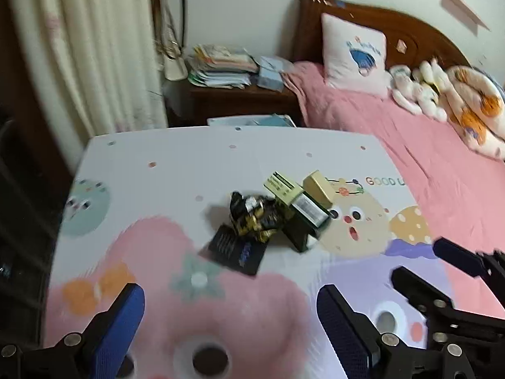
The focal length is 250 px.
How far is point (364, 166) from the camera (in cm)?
48.5
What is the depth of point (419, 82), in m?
1.065
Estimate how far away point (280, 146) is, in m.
0.491
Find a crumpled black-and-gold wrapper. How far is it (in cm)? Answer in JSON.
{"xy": [253, 219], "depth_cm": 32.0}
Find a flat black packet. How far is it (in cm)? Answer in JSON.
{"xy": [236, 249], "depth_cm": 35.3}
